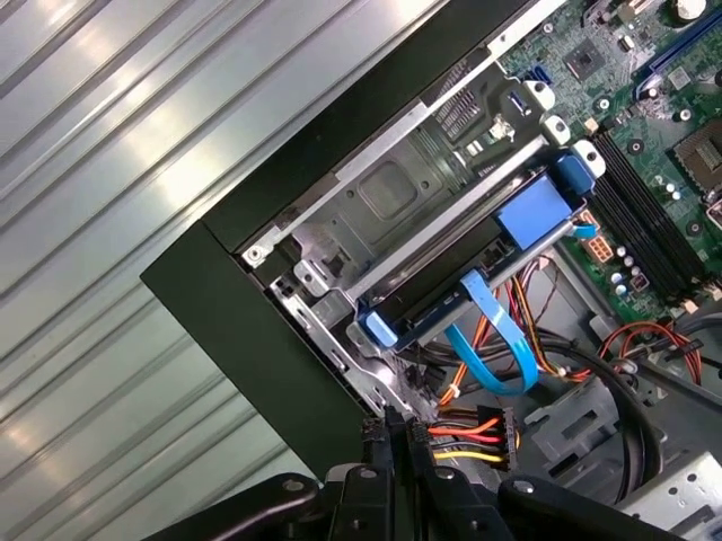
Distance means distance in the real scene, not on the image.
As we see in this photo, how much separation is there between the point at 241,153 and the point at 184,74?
0.248 feet

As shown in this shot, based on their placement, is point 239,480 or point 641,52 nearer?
point 641,52

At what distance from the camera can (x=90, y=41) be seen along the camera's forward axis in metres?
0.346

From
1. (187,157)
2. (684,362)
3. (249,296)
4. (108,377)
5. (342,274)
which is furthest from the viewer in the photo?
(108,377)

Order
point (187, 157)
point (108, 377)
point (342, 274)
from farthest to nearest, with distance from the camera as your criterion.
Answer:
point (108, 377) → point (187, 157) → point (342, 274)

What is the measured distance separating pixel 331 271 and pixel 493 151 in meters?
0.123

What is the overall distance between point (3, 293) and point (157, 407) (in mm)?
162

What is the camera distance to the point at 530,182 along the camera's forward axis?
0.196 metres

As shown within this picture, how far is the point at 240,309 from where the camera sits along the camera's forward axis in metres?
0.187

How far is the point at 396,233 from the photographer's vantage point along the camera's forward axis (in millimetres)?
358

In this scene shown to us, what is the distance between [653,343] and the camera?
340 millimetres

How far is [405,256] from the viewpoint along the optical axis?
0.669 feet

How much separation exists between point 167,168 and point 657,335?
1.350 ft

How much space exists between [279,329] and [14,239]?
1.045ft

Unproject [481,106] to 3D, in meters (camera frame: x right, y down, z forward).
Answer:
(0.064, -0.091, 0.237)

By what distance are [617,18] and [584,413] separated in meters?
0.286

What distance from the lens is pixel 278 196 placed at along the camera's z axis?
0.180 meters

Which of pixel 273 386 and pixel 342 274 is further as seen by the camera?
pixel 342 274

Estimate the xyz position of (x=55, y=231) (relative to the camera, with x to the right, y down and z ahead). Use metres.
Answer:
(-0.254, -0.037, 0.368)

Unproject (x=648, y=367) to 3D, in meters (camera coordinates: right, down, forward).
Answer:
(0.208, 0.067, 0.319)

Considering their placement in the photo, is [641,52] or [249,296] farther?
[641,52]

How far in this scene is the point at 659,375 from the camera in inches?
12.10

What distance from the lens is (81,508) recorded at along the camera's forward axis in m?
0.396
